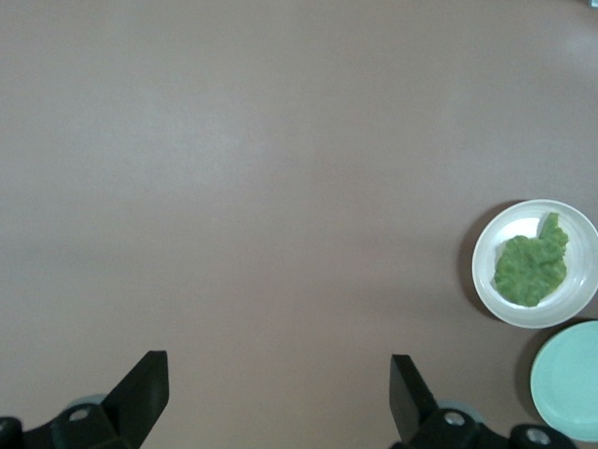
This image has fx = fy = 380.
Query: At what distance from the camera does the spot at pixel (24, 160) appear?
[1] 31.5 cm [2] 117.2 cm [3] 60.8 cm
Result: 3
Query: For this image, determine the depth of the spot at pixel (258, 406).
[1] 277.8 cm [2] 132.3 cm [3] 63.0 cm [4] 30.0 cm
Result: 3
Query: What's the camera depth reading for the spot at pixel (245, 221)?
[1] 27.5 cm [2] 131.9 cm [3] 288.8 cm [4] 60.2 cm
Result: 4
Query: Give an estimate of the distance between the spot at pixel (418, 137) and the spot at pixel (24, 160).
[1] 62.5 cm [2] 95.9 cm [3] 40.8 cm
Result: 1
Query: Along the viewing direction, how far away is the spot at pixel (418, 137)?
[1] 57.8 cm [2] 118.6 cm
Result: 1
